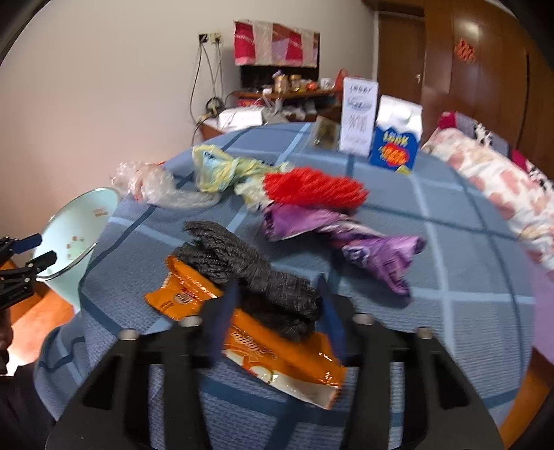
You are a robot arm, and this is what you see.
- closest to lens, the point at <279, 179> or the point at <105, 182>: the point at <279, 179>
- camera-to-point at <203, 88> distance: 1.205 m
- the point at <249, 145> camera range: 0.352 m
- measured depth of the point at <248, 314>: 0.122 m
- distance from the point at <203, 88> to the point at <258, 119>: 0.587 m
- straight-line distance the point at <249, 145> to the point at <224, 106>: 1.304 m
- distance between the point at <279, 179> and the point at <248, 314>: 0.096 m
- range to the point at <224, 106>: 1.367 m
